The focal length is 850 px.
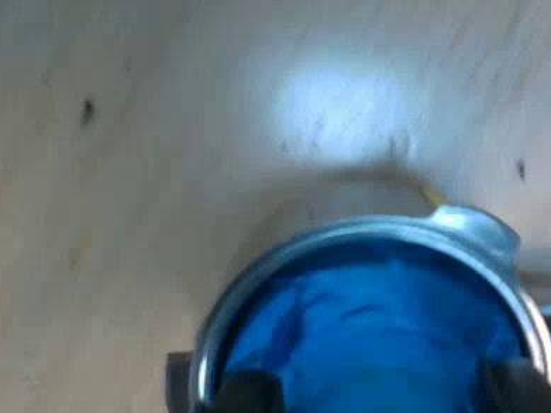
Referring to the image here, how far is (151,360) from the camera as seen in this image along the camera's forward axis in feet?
0.563

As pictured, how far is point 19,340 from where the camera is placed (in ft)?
0.556

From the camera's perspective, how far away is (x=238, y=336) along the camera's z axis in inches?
5.05

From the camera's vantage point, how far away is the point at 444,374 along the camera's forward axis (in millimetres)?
106

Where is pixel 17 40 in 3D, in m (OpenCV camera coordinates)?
(-0.045, -0.029, 0.159)

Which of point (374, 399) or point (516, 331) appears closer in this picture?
point (374, 399)

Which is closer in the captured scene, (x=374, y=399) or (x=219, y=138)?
(x=374, y=399)

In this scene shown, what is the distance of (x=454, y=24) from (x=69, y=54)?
0.071m

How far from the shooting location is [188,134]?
0.163m

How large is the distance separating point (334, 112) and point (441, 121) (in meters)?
0.021

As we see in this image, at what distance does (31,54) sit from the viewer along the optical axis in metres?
0.160

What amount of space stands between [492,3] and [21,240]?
0.099m

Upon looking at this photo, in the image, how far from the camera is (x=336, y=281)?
0.410 ft

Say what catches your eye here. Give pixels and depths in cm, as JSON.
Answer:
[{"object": "metal holder", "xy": [312, 248], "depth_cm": 13.0}, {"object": "blue tamper", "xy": [368, 353], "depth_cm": 10.8}, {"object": "pale wooden table", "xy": [100, 99], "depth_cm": 16.2}]

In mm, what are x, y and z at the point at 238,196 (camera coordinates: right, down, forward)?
(-7, -2, 166)

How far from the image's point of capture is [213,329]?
130mm

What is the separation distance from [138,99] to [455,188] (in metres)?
0.063

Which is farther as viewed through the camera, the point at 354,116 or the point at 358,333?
the point at 354,116
